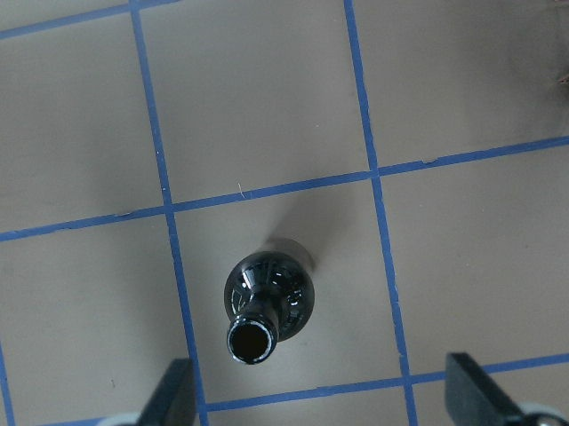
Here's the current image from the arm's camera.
Checking: how far is the spot at pixel (412, 307) from my camera right now? A rough figure will do.
around 0.47 m

For this image, determine the depth of the spot at pixel (7, 269). A rough figure will do.
around 0.50 m

Depth to the spot at pixel (404, 406), please. A rough figure will do.
around 0.47 m

Camera distance of the spot at pixel (344, 343)? A rough figure will do.
around 0.47 m

what depth is the spot at pixel (144, 378) at
A rough figure will do.
around 0.49 m

Not the pixel distance, the real one: how far is the spot at pixel (404, 406) from the spot at pixel (344, 343)? A rough figure will do.
around 0.10 m

depth from camera for the spot at pixel (47, 290)
A rough figure will do.
around 0.49 m

Tell me the distance from the viewpoint to the spot at pixel (172, 86). A rough figure will do.
around 0.48 m

